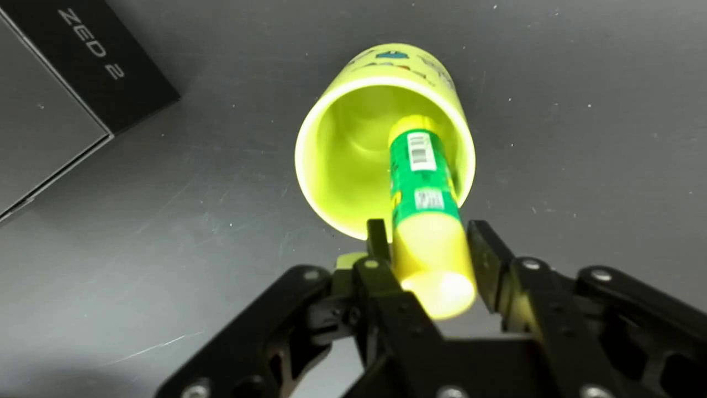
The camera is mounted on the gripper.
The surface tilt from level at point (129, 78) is 90 degrees.
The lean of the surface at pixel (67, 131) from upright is 88 degrees.
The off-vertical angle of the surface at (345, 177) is 3 degrees.
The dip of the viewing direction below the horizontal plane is 59 degrees.
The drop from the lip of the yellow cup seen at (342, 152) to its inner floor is 3.6 in.
